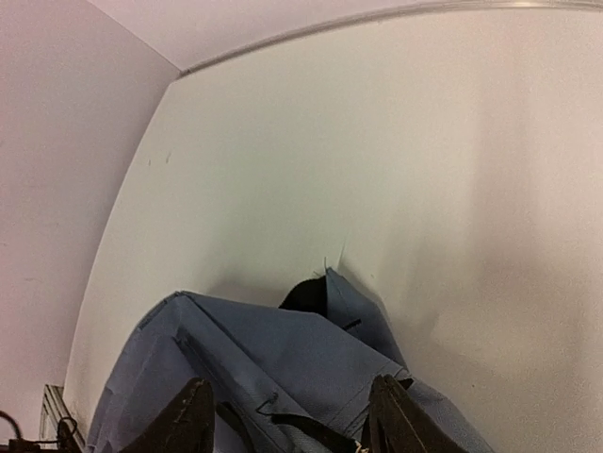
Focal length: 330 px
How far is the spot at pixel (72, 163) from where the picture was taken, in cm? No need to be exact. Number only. 50
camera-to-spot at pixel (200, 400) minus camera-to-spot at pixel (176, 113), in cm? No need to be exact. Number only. -46
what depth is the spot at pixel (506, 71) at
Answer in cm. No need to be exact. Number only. 22
